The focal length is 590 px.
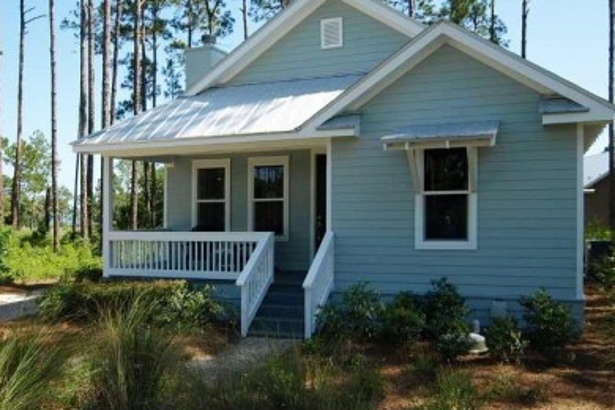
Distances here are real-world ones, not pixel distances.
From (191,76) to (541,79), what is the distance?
29.5 feet

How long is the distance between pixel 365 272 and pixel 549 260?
112 inches

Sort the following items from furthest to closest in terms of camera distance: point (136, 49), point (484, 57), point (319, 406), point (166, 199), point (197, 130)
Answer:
point (136, 49) > point (166, 199) > point (197, 130) > point (484, 57) > point (319, 406)

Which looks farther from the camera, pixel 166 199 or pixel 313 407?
pixel 166 199

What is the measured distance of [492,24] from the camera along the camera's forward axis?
29.7 m

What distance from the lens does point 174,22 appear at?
3156 cm

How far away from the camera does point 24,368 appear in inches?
180

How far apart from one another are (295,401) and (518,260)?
215 inches

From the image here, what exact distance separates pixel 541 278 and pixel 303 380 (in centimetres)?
525

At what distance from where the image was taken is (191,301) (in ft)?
32.3

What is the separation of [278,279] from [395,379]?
4.82 metres

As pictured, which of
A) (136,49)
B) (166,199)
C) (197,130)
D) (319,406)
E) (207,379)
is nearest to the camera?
(319,406)

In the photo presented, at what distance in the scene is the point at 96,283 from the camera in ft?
36.0

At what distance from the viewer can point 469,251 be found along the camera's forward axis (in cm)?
937

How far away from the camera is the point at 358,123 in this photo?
9885 millimetres

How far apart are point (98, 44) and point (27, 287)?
20657 millimetres

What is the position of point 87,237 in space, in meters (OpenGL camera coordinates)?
(-8.61, -1.25, -23.17)

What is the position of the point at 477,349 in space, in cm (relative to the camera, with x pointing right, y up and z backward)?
(218, -184, -784)

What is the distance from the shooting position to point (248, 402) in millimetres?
4728

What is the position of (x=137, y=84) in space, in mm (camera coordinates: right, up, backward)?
(-6571, 4678, -22584)

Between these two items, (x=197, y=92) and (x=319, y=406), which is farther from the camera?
(x=197, y=92)

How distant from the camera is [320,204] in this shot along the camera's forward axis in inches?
482

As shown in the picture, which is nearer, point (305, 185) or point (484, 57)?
point (484, 57)
